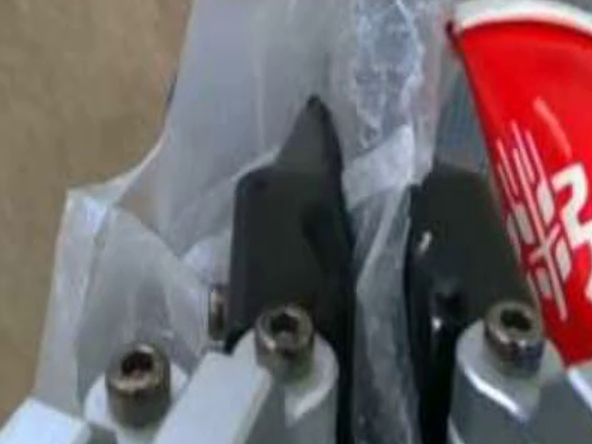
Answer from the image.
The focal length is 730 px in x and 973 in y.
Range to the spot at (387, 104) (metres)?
0.121 m
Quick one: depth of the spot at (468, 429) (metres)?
0.095 m
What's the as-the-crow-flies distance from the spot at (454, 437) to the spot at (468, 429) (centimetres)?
0.3 cm
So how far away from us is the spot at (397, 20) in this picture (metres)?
0.122 m
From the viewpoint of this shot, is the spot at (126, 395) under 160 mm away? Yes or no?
yes
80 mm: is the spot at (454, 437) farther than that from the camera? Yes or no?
yes
